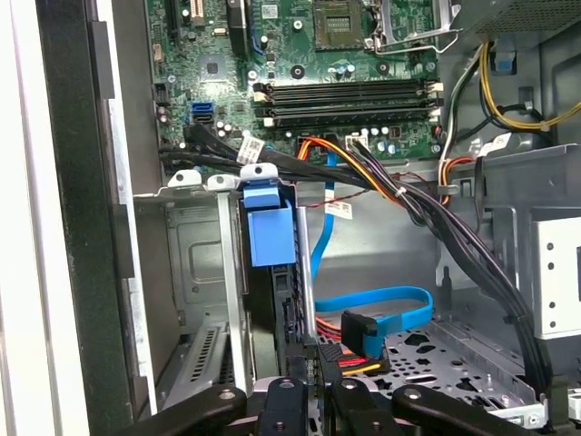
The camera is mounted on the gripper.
The range from the camera to the surface at 514,64 is 33.5 cm.
The range from the camera to the surface at 554,113 is 33.0 cm.
The range from the camera to the surface at 27,335 is 31.7 cm.
